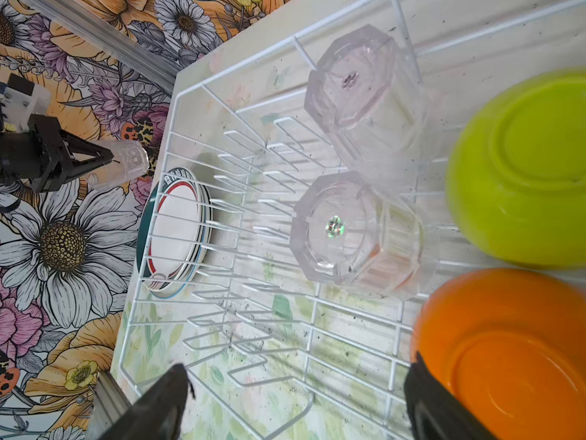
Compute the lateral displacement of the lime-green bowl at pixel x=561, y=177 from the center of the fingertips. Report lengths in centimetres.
12.5 centimetres right
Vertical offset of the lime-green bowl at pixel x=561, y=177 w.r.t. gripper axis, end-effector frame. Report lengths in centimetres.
5.3 centimetres up
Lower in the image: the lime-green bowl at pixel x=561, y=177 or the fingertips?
the fingertips
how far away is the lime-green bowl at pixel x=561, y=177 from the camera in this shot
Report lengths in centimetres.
12.2 centimetres
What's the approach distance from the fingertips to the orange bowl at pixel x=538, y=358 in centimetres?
1.7 centimetres
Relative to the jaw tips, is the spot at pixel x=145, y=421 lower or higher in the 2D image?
lower
